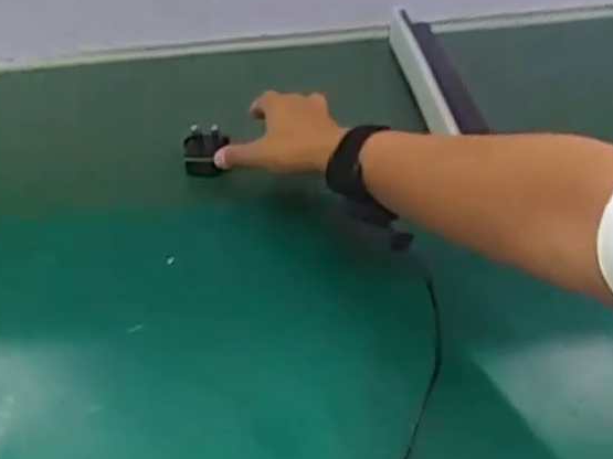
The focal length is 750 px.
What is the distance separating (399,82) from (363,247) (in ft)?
1.639

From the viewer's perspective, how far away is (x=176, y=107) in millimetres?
1056

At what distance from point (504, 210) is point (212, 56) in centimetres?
59.8

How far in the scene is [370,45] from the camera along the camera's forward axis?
3.326 feet

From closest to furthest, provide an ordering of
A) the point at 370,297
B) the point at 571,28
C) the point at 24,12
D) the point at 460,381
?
the point at 460,381 < the point at 370,297 < the point at 571,28 < the point at 24,12

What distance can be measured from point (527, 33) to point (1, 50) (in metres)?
0.912

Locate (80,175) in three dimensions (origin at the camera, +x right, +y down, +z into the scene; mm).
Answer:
(-340, -81, 1095)

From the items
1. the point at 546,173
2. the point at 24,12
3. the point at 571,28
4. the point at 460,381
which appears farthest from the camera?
the point at 24,12

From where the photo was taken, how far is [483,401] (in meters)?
0.520

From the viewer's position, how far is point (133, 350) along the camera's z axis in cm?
56.0

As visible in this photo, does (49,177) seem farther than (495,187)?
Yes

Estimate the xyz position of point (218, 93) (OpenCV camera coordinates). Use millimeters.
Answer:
(-126, -192, 1054)

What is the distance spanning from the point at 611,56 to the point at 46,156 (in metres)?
0.773

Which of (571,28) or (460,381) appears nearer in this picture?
(460,381)

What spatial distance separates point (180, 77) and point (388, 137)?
1.717 ft

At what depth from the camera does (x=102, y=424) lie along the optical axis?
54.2cm

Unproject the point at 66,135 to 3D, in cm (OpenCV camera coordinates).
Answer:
(-34.7, -13.8, 105.4)

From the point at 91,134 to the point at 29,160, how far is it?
9.9 centimetres

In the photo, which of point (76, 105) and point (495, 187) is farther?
point (76, 105)

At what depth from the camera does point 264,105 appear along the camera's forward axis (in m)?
0.694

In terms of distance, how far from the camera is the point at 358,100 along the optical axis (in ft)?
3.528

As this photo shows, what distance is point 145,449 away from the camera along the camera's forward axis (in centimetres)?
55.0

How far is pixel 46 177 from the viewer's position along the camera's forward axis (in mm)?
1079
